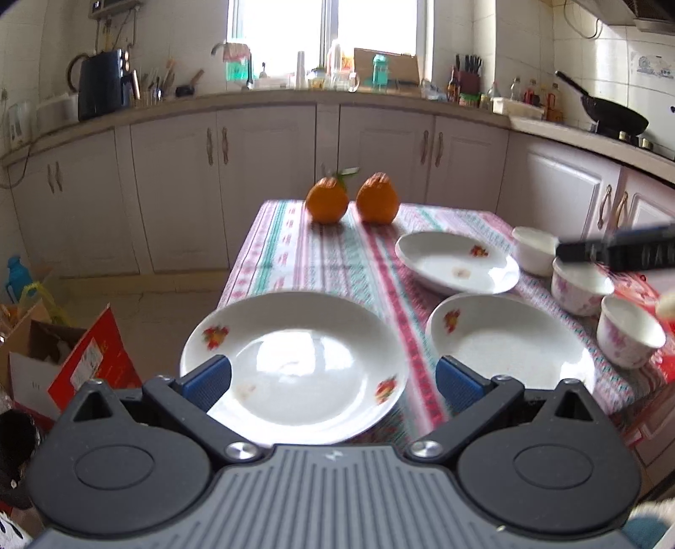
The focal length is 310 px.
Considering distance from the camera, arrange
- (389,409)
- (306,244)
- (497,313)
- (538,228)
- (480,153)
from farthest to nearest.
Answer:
(480,153)
(538,228)
(306,244)
(497,313)
(389,409)

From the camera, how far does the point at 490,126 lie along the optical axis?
1101 millimetres

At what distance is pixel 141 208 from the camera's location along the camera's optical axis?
3.684ft

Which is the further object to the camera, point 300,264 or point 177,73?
point 177,73

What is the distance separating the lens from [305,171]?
115.5 cm

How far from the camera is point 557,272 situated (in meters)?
0.36

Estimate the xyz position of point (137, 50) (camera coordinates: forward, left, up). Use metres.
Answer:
(1.078, 1.056, 1.247)

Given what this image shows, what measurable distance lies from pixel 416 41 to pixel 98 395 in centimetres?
197.4

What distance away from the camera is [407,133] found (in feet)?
3.64

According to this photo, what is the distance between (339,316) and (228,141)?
3.326 feet

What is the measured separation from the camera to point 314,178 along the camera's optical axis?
1.17 meters

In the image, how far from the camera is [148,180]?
1067 millimetres

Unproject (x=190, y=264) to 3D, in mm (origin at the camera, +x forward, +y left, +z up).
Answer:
(1293, 636, 83)

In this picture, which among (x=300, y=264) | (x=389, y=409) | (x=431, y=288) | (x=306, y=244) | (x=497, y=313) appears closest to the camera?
(x=389, y=409)

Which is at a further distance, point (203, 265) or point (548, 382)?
point (203, 265)

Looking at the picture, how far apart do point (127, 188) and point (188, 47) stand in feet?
2.73

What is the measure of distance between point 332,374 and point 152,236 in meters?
1.25

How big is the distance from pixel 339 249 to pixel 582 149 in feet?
3.06

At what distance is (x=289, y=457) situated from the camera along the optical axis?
0.187ft

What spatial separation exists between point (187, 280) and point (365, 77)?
1.29 m

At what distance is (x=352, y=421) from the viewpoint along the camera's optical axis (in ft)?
0.70

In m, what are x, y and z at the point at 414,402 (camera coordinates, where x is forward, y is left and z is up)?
(0.243, -0.066, -0.098)
